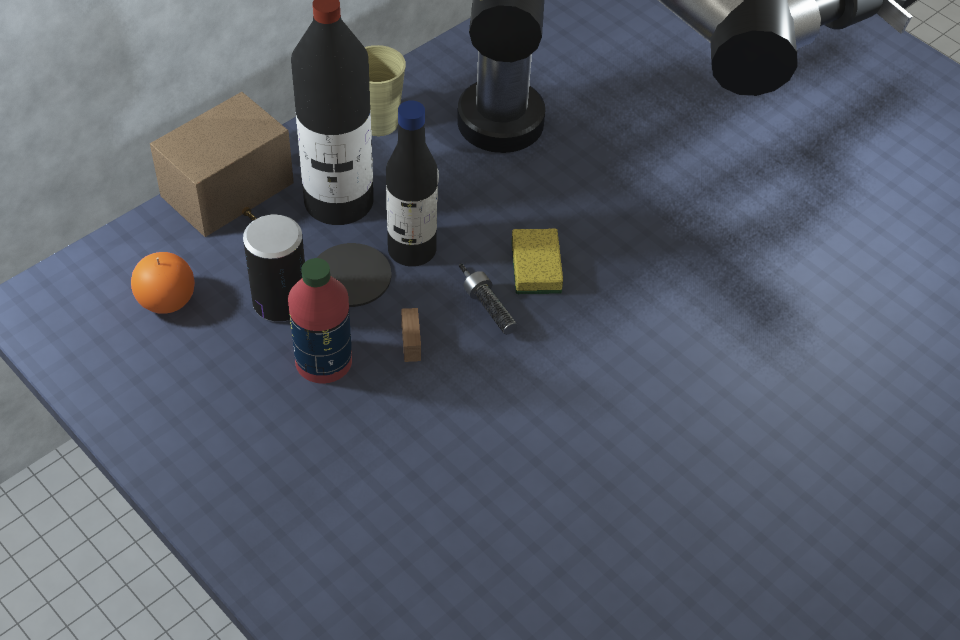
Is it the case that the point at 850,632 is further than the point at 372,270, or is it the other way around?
the point at 372,270

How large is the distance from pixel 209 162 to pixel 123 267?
16.5cm

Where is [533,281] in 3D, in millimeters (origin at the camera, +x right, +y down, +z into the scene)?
(64, -46, 1673)

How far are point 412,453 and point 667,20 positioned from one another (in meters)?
0.823

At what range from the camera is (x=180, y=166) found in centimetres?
167.3

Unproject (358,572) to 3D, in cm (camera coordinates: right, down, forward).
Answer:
(-12.6, 26.1, 145.1)

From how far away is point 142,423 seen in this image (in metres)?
1.556

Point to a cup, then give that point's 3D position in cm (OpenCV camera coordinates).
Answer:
[385,87], at (-11.9, -29.4, 177.2)

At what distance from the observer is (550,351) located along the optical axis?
5.374ft

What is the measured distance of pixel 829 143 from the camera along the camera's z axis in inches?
73.67

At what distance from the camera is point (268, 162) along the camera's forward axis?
1729mm

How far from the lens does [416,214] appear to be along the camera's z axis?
164.0 cm

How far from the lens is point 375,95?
5.847 feet

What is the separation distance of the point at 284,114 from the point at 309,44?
874mm

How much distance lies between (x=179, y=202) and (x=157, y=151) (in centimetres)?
7.2

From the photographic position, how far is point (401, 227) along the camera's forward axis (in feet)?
5.445

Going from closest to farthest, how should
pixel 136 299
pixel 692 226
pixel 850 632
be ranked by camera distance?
pixel 850 632 < pixel 136 299 < pixel 692 226

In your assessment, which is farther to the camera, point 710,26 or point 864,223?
point 864,223
